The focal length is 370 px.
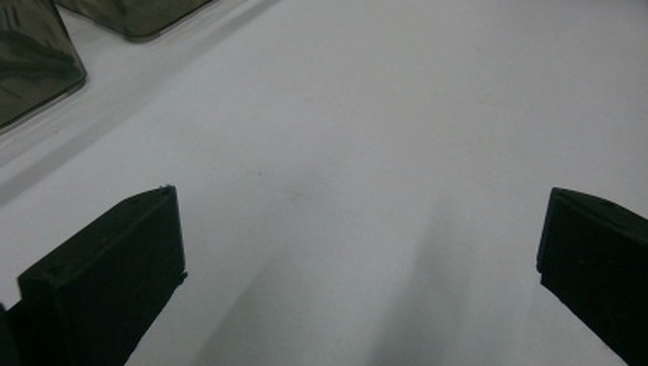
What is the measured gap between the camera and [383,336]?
12.0 cm

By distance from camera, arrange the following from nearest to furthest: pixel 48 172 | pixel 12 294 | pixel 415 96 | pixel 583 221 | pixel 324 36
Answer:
pixel 583 221 → pixel 12 294 → pixel 48 172 → pixel 415 96 → pixel 324 36

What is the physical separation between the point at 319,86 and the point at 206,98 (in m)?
0.057

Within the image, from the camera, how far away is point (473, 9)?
258 mm

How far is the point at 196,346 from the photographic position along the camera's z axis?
4.41 inches

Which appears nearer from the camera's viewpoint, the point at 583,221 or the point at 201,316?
the point at 583,221

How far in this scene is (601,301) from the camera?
0.070 m

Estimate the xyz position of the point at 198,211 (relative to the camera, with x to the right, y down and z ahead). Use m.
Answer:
(-0.048, 0.011, 0.139)

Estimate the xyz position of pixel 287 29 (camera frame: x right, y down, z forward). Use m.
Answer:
(-0.022, -0.092, 0.217)

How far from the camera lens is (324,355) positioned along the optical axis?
114 millimetres

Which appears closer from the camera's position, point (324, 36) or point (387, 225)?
point (387, 225)

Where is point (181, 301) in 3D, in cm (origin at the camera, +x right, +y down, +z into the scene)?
(-4.6, 3.8, 11.9)

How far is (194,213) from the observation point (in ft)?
0.455

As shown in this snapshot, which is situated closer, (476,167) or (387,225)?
(387,225)

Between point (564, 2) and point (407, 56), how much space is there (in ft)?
0.556

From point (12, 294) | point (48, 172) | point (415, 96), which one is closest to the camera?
point (12, 294)

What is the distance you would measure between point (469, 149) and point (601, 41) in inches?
6.61

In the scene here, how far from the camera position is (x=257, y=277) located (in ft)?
0.415

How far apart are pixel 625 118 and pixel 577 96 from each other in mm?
27

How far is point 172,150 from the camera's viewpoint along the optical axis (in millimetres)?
155

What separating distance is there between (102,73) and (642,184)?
26.6cm

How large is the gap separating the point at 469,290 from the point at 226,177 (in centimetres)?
10.2

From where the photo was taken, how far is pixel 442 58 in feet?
0.712
